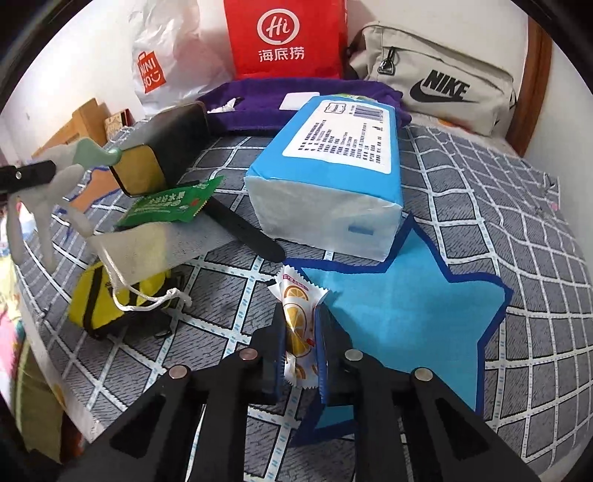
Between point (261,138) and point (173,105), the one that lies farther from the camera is point (173,105).
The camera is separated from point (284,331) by 9.6 cm.
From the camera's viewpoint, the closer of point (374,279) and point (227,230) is point (374,279).
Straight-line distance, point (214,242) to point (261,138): 17.3 cm.
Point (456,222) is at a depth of 15.9 cm.
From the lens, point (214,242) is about 14.8 cm away.
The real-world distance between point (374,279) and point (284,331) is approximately 7.0 cm.
